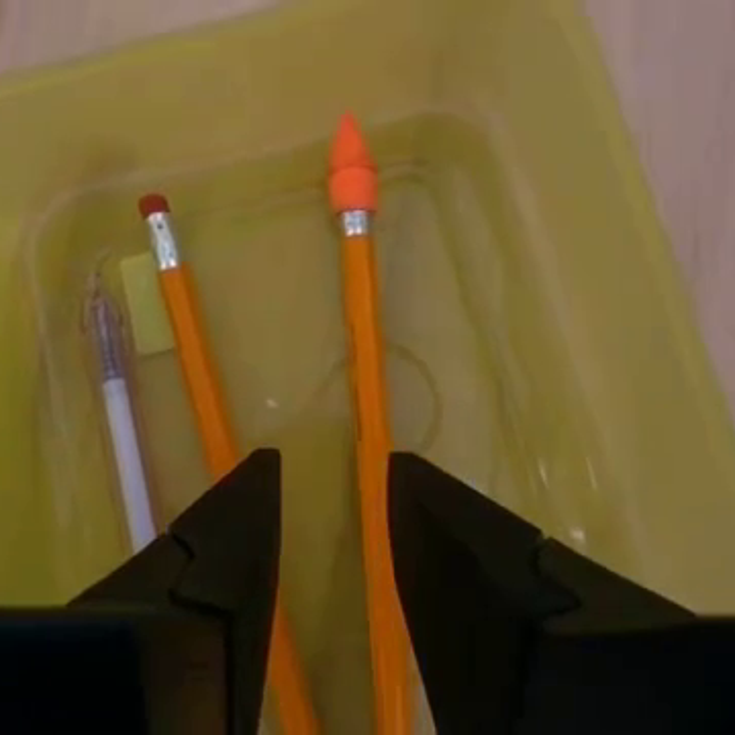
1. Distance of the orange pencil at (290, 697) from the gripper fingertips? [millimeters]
Distance is 57 mm.
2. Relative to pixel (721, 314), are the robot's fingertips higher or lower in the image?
In the image, the robot's fingertips appear lower than pixel (721, 314).
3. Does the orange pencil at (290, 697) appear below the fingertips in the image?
Yes.
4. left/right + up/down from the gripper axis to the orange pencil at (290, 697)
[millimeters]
The gripper should go 9 mm left and 56 mm down.
